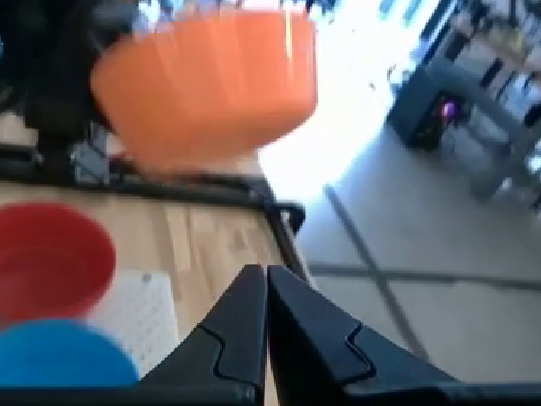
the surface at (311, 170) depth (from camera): 284.9 centimetres.
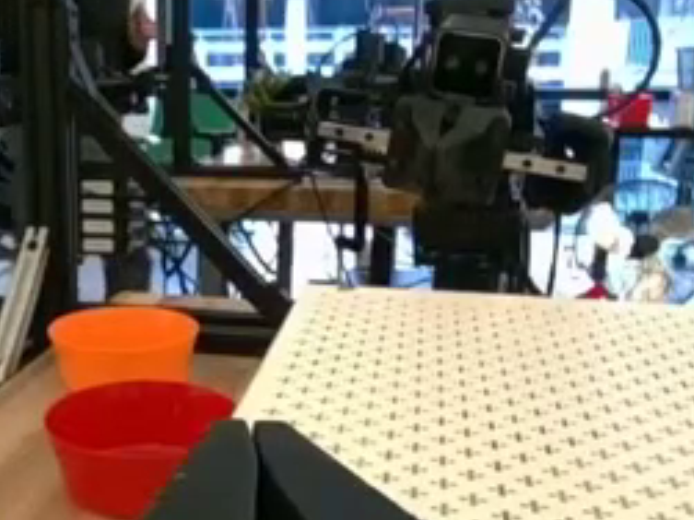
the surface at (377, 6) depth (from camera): 470.0 centimetres.
